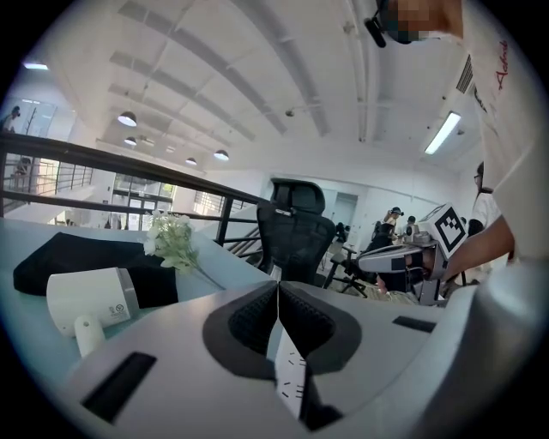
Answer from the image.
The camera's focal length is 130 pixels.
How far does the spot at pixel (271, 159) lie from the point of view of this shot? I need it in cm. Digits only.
435.8
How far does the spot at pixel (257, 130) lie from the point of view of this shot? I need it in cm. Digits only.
440.2
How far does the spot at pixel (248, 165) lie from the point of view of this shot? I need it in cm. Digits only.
484.0
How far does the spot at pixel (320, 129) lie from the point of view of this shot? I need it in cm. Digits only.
327.1
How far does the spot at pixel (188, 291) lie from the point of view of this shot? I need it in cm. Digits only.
20.6
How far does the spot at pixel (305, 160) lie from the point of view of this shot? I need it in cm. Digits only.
378.8
